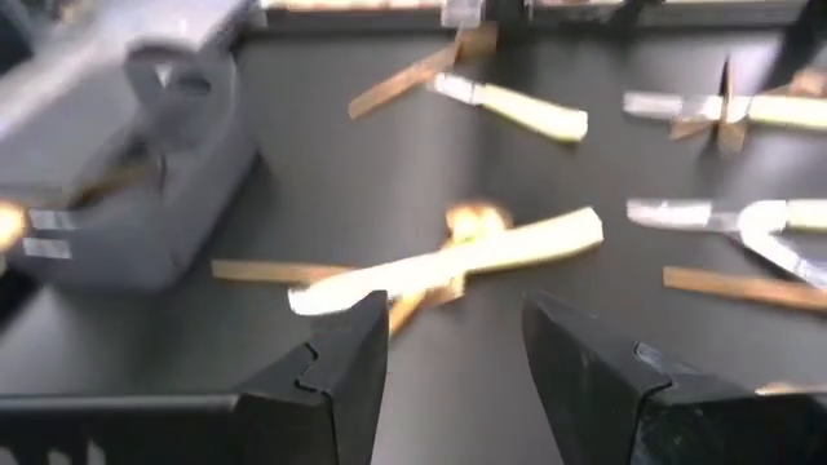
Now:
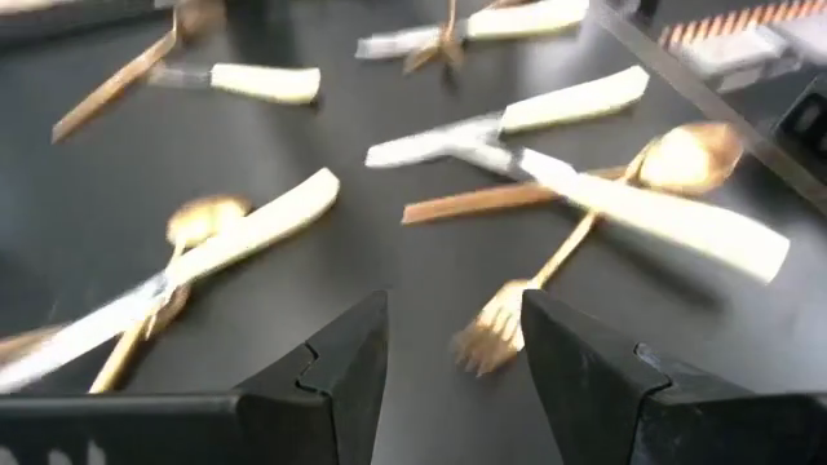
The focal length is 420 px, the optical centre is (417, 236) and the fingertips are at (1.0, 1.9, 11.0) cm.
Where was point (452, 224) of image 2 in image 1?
[714, 301]
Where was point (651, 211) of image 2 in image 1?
out of view
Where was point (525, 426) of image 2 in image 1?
out of view
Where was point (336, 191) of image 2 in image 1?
[601, 233]
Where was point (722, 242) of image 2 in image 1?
out of view
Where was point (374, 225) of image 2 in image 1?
[632, 277]
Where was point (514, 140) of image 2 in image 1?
[798, 237]
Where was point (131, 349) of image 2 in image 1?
[406, 313]
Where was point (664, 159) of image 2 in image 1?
out of view
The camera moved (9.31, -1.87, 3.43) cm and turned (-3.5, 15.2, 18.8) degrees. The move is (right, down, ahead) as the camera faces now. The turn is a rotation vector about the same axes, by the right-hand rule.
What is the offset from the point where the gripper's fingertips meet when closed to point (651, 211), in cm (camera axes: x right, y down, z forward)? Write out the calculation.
Match in image 1: out of view, so can't triangulate
Depth ≈ 24.1 cm
Right of the camera ≈ 13.6 cm
Down from the camera ≈ -1.5 cm
Offset = (right, down, depth) - fingertips = (13.6, -1.5, 24.1) - (1.0, 1.9, 11.0) = (12.6, -3.4, 13.1) cm
Between the fingers? no
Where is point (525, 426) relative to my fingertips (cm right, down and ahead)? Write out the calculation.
Match in image 1: out of view, so can't triangulate
Depth ≈ 19.3 cm
Right of the camera = (x - centre x) × depth / focal length = (525 - 417) × 19.3 / 420 = 5.0 cm
Down from the camera = (y - centre y) × depth / focal length = (426 - 236) × 19.3 / 420 = 8.7 cm
Offset = (right, down, depth) - fingertips = (5.0, 8.7, 19.3) - (1.0, 1.9, 11.0) = (4.0, 6.8, 8.3) cm
Between the fingers? no
